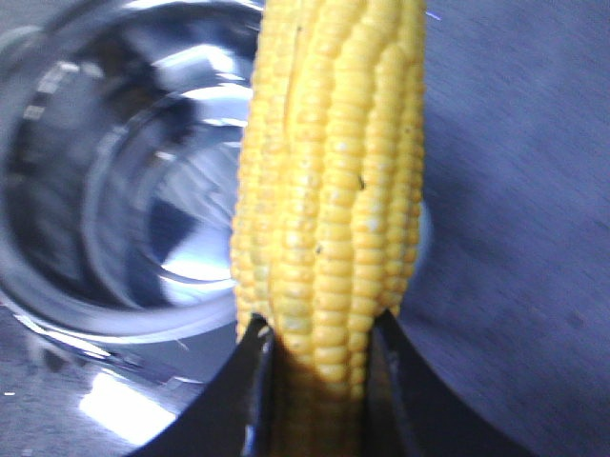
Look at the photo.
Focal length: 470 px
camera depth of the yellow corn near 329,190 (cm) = 9.6
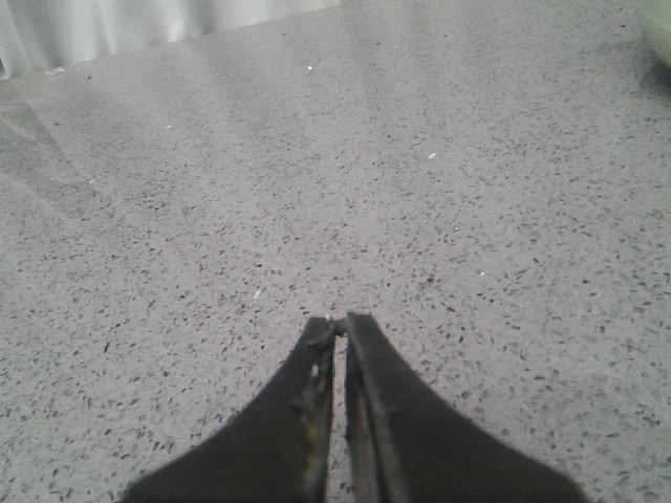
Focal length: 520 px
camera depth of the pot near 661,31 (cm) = 24.2
